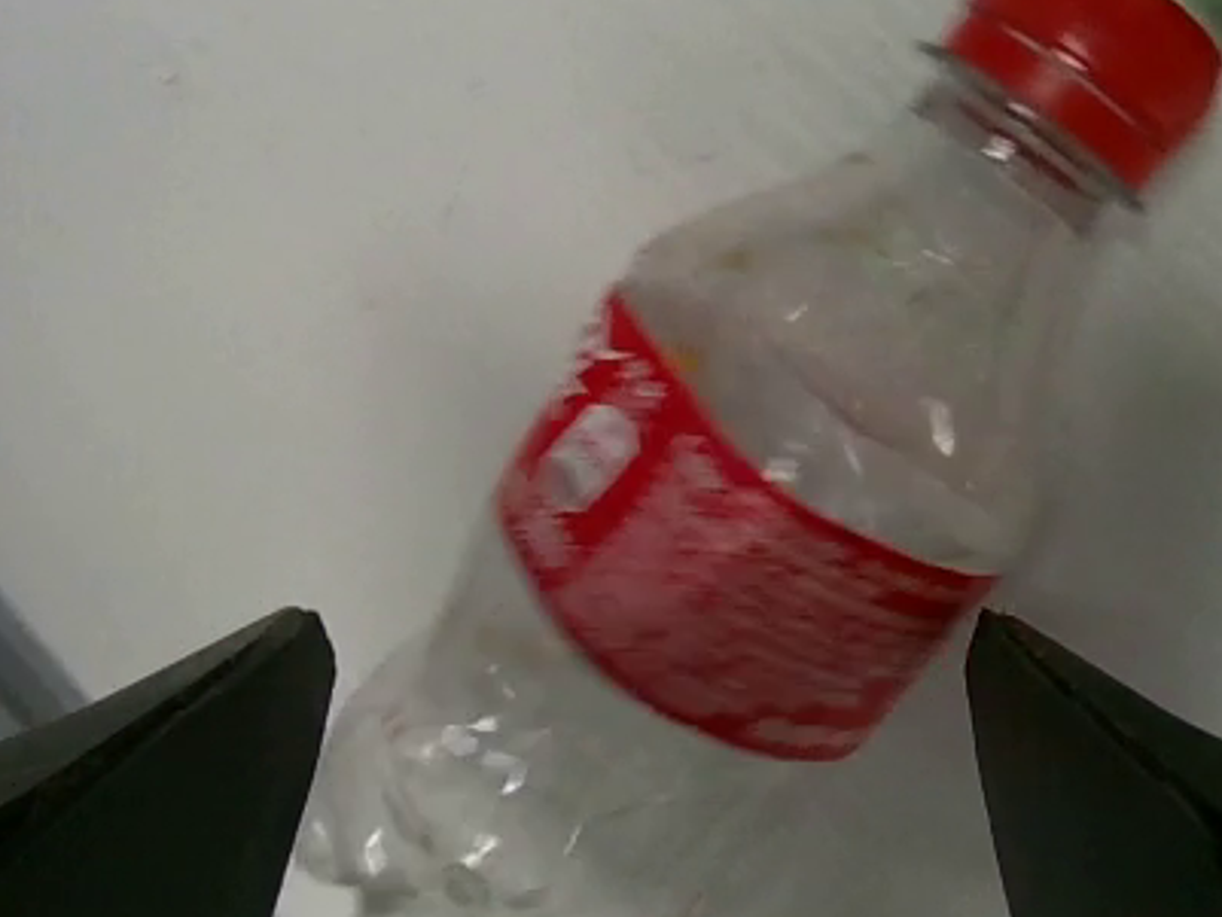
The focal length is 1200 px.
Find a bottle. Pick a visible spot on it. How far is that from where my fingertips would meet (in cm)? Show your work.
Where the fingertips would meet: pixel (648, 644), depth ≈ 14.9 cm
Bottle: pixel (775, 476), depth ≈ 13.0 cm
Forward = object depth - fingertip depth = 13.0 - 14.9 = -1.9 cm
Right of the fingertips ≈ 1.5 cm
Down from the fingertips ≈ -2.0 cm
Distance = sqrt(forward^2 + right^2 + down^2) = sqrt((-1.9)^2 + 1.5^2 + (-2.0)^2) = 3.1 cm
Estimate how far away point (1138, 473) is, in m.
0.164
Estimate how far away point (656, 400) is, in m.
0.133
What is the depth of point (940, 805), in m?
0.190
